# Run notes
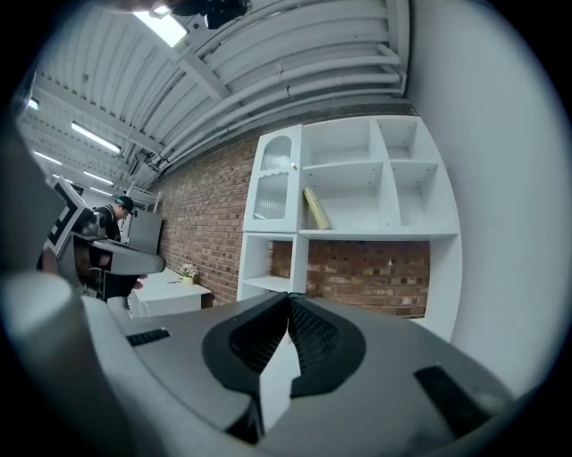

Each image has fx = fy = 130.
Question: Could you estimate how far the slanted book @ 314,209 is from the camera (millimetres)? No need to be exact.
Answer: roughly 601 millimeters

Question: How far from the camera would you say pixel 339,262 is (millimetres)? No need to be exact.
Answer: roughly 773 millimeters

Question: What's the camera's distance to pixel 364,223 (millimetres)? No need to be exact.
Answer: roughly 690 millimeters

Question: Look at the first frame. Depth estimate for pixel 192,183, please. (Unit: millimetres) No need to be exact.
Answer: roughly 1636 millimeters

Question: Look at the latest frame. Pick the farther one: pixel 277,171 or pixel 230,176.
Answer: pixel 230,176

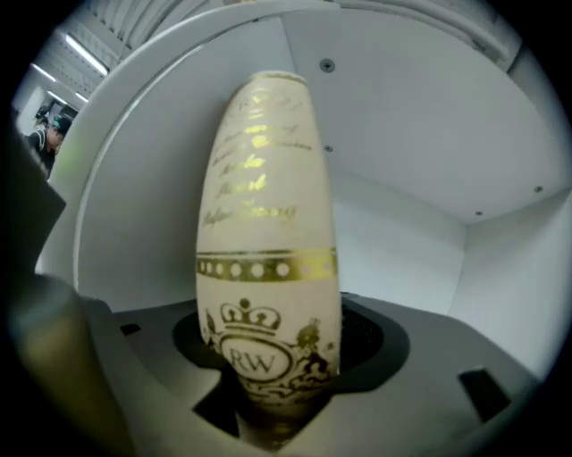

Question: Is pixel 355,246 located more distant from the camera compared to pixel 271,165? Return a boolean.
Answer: true

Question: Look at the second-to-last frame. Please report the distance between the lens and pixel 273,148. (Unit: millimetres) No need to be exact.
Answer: roughly 739 millimeters

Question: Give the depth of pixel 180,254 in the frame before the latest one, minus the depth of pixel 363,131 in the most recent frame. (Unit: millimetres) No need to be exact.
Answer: 1283 millimeters

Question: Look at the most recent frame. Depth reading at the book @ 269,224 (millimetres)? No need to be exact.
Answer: roughly 58 millimeters

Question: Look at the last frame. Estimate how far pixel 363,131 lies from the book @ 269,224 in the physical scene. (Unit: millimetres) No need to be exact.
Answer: roughly 182 millimeters

